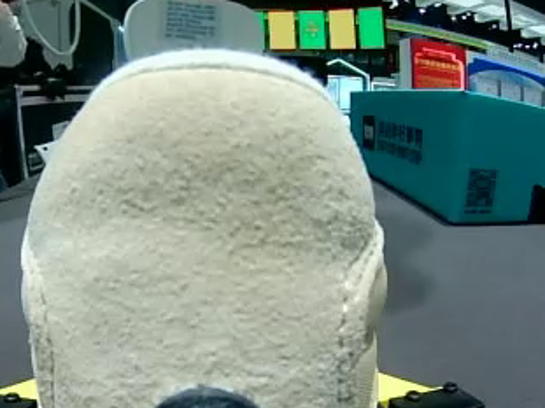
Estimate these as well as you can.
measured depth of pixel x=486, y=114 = 33.5 cm
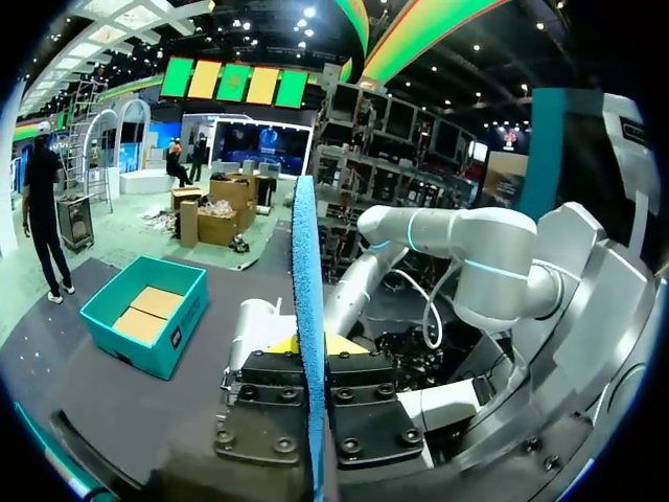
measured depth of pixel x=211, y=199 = 270.0 cm
